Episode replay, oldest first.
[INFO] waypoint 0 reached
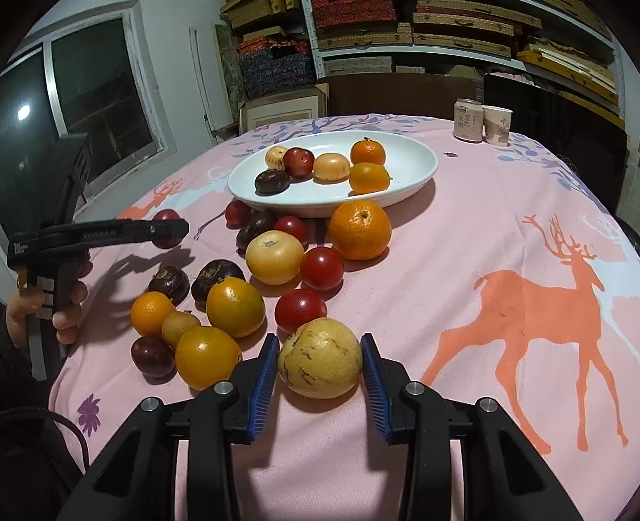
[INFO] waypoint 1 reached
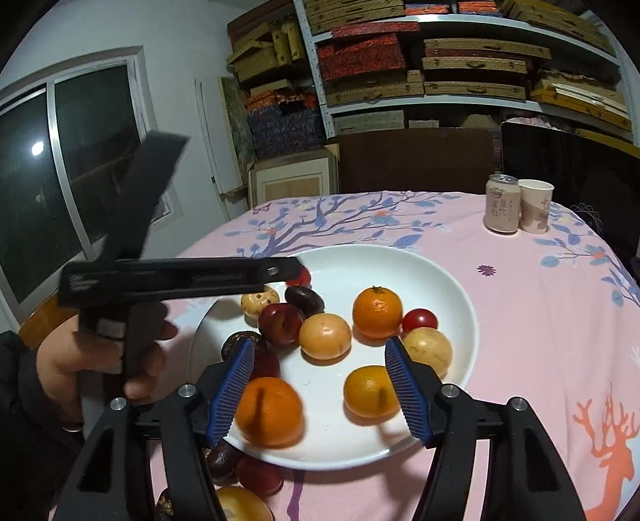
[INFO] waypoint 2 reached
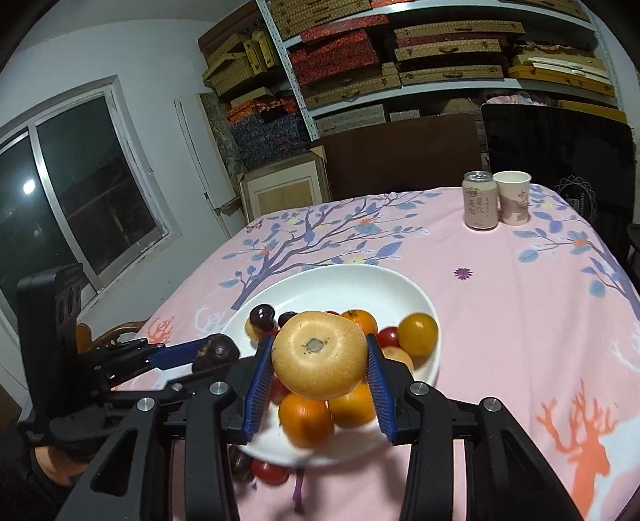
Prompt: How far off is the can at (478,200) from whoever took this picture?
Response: 0.346m

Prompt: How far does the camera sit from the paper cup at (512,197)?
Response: 0.321m

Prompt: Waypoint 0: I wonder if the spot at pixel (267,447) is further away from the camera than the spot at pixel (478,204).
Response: No

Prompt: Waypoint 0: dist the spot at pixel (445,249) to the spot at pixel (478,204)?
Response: 0.099m

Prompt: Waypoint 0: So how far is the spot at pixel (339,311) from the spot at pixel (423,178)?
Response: 0.147m

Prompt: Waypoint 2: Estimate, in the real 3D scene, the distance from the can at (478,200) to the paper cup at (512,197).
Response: 0.067m

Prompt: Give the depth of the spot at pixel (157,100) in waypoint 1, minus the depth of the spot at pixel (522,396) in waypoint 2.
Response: 0.860m

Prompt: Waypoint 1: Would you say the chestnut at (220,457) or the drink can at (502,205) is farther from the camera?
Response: The drink can

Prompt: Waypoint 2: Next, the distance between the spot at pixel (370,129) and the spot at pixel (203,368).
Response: 1.309m

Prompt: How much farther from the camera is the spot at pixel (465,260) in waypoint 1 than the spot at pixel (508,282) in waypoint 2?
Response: 0.046m

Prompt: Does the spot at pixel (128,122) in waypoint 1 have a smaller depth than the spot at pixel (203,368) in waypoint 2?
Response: No

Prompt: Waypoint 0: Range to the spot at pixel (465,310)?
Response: 0.139m

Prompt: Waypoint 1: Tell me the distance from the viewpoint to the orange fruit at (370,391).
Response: 0.139m

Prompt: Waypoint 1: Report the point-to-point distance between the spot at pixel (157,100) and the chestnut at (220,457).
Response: 1.619m

